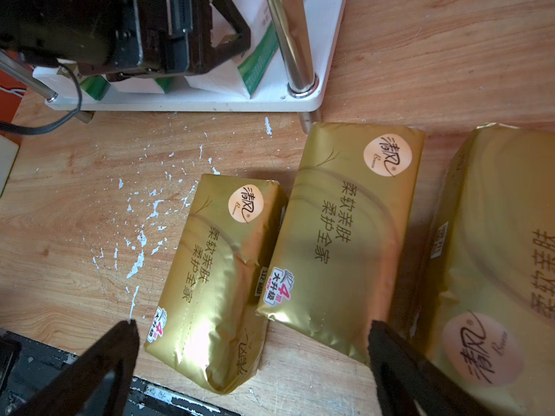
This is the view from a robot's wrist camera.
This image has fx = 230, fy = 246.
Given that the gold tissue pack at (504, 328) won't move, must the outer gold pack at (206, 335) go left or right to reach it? right
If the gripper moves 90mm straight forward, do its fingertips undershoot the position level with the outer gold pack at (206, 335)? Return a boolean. false
